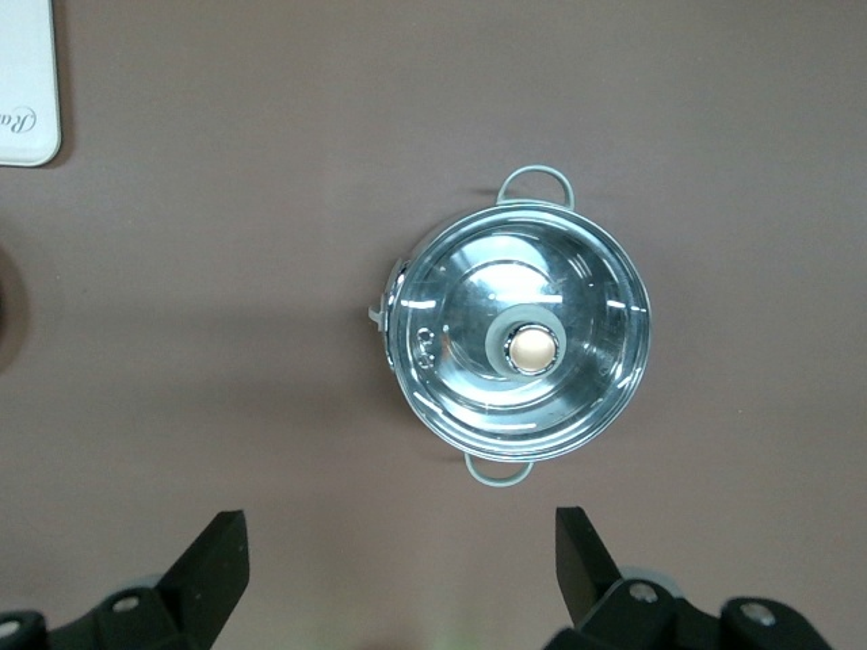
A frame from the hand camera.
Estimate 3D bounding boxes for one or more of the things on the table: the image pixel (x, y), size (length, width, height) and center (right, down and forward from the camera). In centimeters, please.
1. glass lid pot: [518, 331]; [29.5, 24.2, 18.1]; [9.4, 2.7, 52.4] cm

